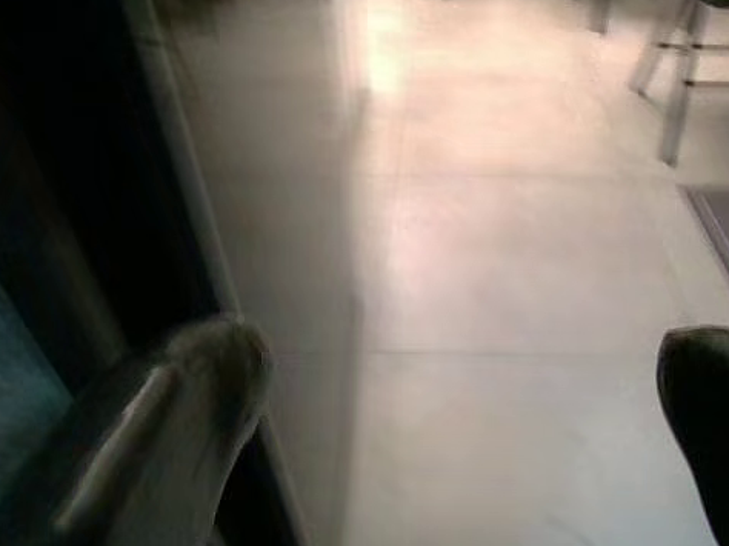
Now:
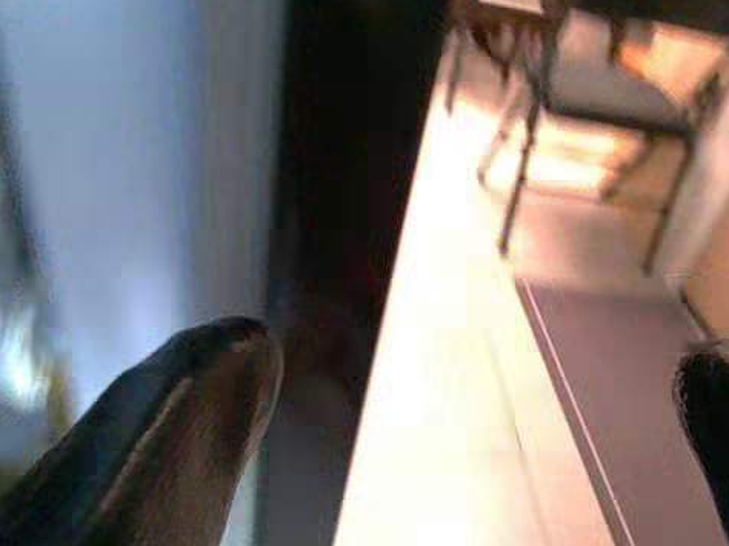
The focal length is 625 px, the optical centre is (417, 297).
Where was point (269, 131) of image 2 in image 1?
moved
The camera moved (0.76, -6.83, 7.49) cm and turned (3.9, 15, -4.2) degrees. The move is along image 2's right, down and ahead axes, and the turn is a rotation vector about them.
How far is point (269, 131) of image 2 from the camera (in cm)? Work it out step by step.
Same point in image 1: it moved, so can't triangulate
Depth by eye: about 9.5 cm
